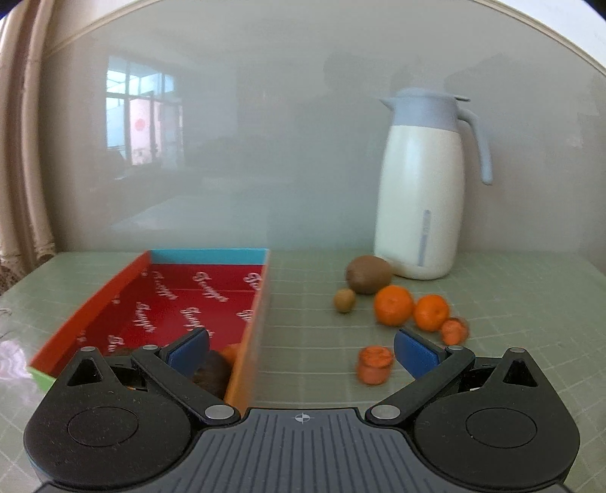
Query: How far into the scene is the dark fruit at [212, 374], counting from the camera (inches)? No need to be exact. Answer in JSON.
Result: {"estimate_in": 7}
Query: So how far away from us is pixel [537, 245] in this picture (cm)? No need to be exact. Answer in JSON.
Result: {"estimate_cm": 46}
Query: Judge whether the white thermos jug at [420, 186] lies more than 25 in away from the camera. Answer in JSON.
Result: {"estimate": false}
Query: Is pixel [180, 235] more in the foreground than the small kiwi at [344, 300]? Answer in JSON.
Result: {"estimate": false}
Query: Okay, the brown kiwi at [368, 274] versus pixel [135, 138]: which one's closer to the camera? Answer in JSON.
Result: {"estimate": "brown kiwi at [368, 274]"}
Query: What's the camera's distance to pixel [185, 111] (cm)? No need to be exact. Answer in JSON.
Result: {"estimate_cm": 42}
